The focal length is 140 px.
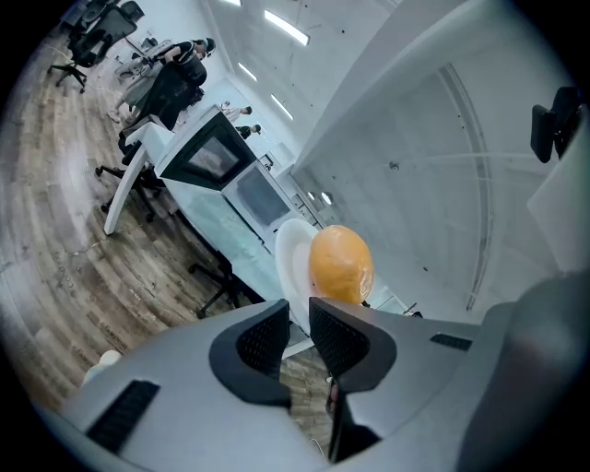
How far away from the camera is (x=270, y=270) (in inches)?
22.99

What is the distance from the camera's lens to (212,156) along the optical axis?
1.277ft

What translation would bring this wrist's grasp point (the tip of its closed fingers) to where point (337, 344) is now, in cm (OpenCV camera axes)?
(1.9, 1.9, -3.5)

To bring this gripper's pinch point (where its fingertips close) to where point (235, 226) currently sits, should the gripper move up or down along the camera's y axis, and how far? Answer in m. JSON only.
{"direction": "up", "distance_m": 0.083}

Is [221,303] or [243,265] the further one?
[221,303]

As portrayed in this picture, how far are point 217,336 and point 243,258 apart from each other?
0.524m

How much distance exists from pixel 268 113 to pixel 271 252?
18.355 ft

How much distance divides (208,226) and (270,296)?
1.306ft

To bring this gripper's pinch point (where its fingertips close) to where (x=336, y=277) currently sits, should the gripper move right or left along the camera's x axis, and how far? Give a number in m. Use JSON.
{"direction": "right", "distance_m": 0.032}

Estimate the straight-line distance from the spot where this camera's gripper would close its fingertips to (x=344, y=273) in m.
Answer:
0.048

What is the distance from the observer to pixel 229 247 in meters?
0.522

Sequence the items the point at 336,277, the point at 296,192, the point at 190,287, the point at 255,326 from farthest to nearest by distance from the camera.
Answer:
the point at 296,192 → the point at 190,287 → the point at 336,277 → the point at 255,326

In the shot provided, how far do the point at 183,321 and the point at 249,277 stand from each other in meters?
0.668

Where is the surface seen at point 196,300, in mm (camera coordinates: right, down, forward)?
(-761, 513, 872)

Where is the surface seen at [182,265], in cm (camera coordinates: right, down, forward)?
(-94.3, 26.6, 95.6)

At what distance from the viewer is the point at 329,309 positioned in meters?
0.088

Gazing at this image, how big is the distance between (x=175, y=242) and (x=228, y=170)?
0.976 m

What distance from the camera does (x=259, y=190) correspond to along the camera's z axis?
64.2 centimetres

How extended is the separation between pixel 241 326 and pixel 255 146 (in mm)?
5724

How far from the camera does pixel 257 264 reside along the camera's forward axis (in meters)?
0.557

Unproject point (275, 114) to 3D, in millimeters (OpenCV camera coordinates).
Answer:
(-765, -4291, 4109)

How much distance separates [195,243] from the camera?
1240 mm

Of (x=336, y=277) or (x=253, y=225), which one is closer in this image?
(x=336, y=277)

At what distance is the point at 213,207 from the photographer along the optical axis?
1.625 ft

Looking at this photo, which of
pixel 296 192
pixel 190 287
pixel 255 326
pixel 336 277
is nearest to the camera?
pixel 255 326

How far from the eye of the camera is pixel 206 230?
492mm

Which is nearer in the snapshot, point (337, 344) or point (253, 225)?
point (337, 344)
